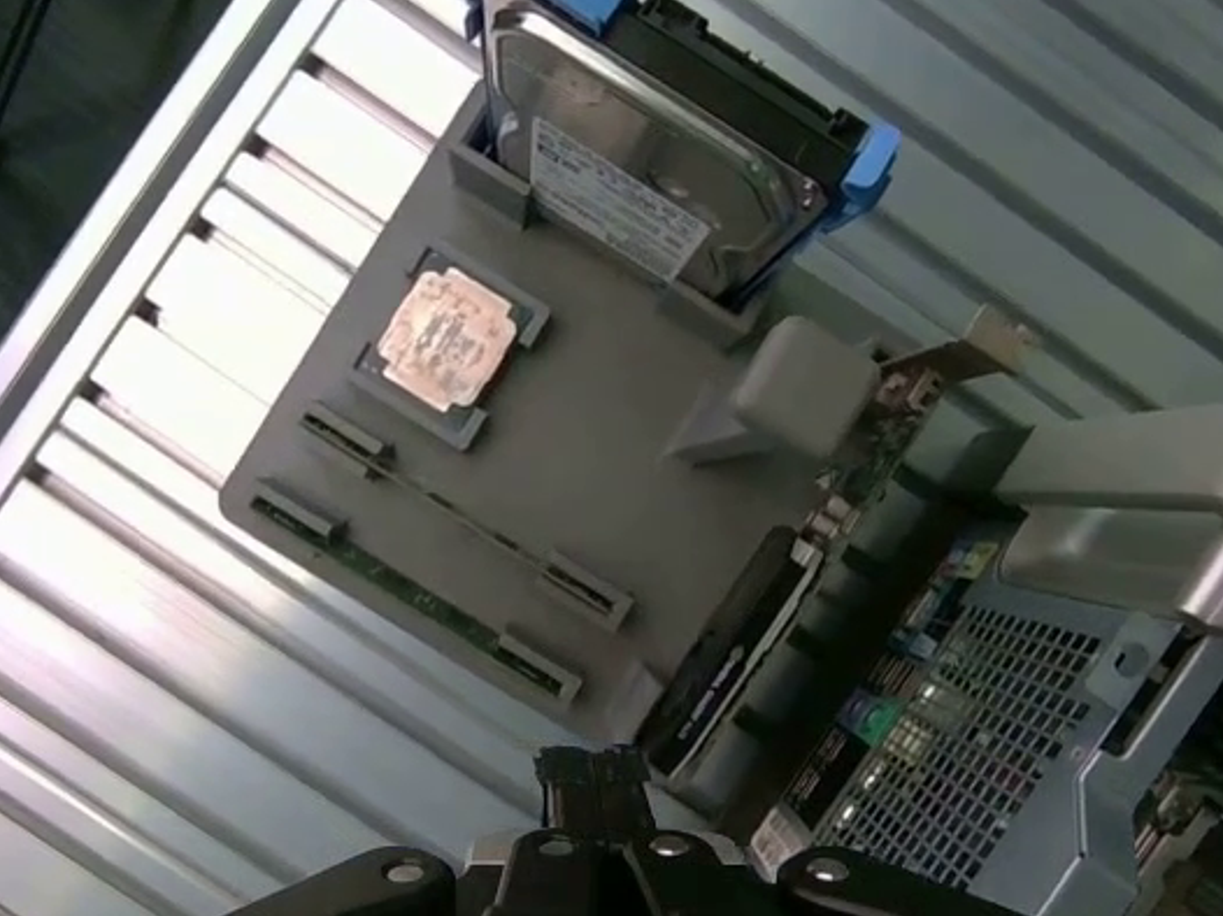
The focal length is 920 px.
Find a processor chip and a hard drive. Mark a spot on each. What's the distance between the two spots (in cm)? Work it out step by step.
Processor chip: at (447, 340), depth ≈ 34.9 cm
Hard drive: at (654, 138), depth ≈ 23.6 cm
Gap across the image ≈ 7.3 cm
Depth gap = 34.9 − 23.6 = 11.3 cm
Total distance = √(gap across the image² + depth gap²) = √(7.3² + 11.3²) = 13.5 cm
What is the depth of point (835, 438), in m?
0.23
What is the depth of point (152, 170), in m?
0.37
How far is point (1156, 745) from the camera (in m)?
0.22
